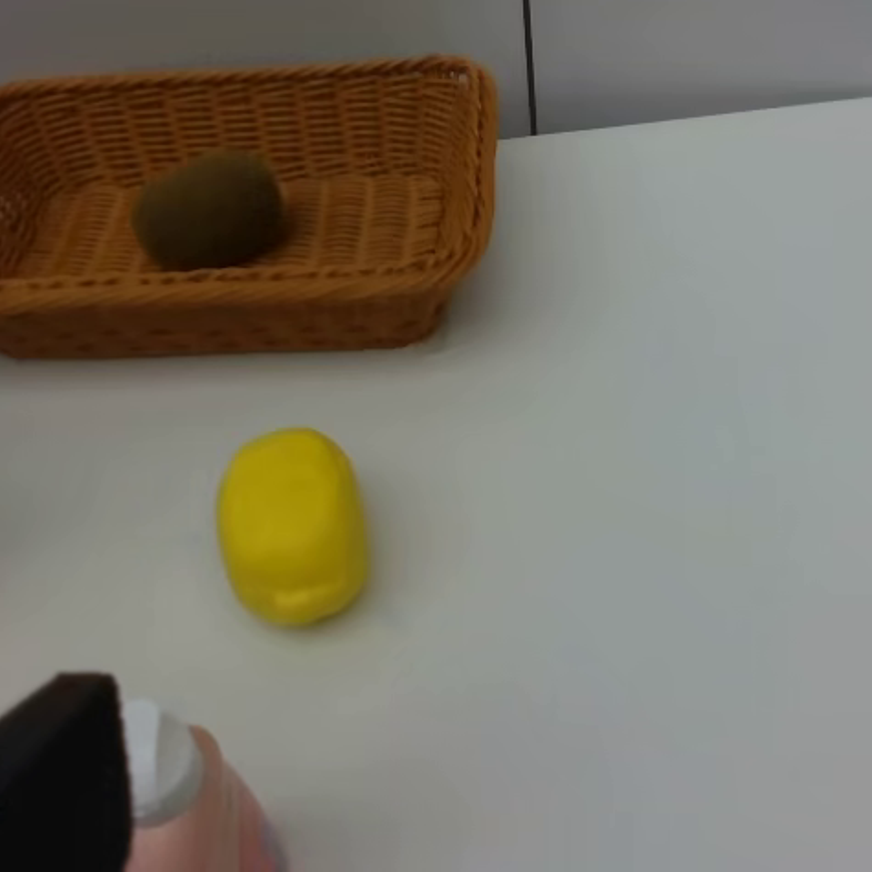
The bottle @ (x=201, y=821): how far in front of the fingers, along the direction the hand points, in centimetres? 14.4 centimetres
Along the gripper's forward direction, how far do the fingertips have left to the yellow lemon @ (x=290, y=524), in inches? 10.6 inches
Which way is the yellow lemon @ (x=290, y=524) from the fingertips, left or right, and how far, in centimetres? left 6.6 centimetres
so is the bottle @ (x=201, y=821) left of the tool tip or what yes
